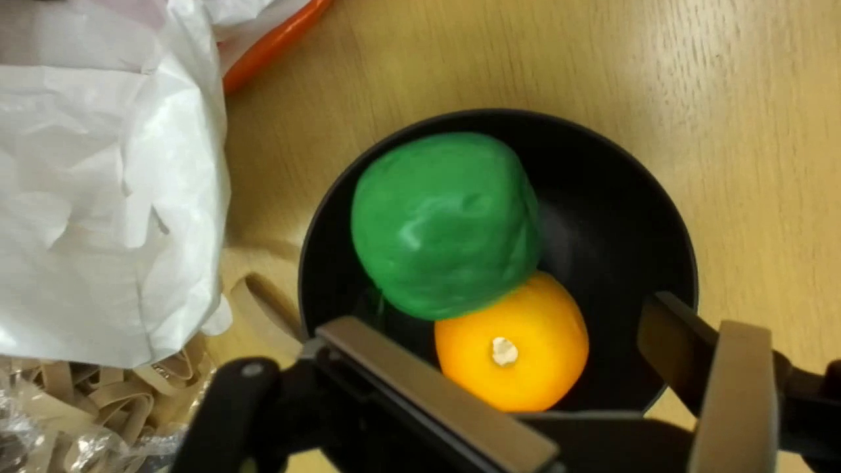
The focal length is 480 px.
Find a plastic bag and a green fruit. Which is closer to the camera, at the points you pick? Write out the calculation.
Plastic bag: at (115, 175), depth: about 21.9 cm
Green fruit: at (445, 234), depth: about 17.4 cm
Comparison: 17.4 < 21.9
Closer to the camera: green fruit
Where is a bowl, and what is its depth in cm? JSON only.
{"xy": [617, 257], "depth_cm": 24.2}
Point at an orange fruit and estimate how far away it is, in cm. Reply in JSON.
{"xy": [512, 347], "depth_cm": 21.9}
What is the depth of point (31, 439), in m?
0.244
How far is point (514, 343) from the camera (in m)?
0.219
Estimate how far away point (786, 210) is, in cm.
24.6
